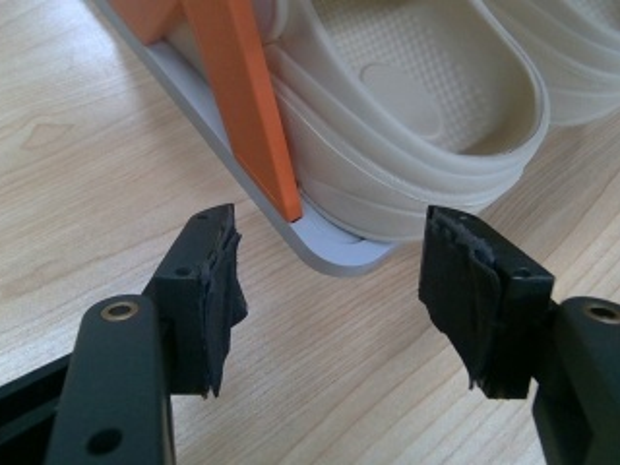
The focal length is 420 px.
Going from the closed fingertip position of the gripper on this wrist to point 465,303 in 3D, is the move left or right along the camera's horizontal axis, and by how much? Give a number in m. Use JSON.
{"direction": "right", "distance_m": 0.028}

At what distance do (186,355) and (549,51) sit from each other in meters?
0.189

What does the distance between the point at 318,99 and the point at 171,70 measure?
0.085 metres

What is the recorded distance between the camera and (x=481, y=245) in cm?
8.5

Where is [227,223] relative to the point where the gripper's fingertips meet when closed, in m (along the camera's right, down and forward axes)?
(-0.023, -0.004, -0.015)

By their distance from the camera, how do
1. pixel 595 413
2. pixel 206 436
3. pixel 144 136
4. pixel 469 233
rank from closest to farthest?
1. pixel 595 413
2. pixel 469 233
3. pixel 206 436
4. pixel 144 136

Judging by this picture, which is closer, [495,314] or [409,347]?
[495,314]

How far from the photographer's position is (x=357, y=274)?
171mm

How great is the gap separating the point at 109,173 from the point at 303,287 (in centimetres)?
9.2

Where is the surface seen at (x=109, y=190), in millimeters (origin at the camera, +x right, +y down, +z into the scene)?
(-81, -17, 166)

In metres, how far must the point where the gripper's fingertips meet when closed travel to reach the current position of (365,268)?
0.061

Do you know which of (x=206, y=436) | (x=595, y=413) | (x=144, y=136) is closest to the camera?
(x=595, y=413)

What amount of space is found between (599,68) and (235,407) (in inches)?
7.78

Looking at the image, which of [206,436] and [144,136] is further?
[144,136]

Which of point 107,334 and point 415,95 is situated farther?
point 415,95

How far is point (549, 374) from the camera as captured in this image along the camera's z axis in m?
0.073

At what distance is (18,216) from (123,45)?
3.85 inches

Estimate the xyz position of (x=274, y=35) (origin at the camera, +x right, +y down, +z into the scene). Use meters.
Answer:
(-0.012, -0.064, 0.136)

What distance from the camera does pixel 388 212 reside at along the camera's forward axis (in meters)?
0.146

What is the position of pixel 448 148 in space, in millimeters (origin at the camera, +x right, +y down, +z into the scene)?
(50, -31, 155)

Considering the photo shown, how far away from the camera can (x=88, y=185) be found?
165 mm

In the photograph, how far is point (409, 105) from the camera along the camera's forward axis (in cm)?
16.2

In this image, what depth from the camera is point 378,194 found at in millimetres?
141

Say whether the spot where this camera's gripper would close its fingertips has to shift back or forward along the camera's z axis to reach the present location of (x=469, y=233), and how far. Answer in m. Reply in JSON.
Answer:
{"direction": "back", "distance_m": 0.023}

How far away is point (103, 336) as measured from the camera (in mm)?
64

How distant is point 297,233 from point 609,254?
15.3 cm

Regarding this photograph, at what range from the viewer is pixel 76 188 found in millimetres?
163
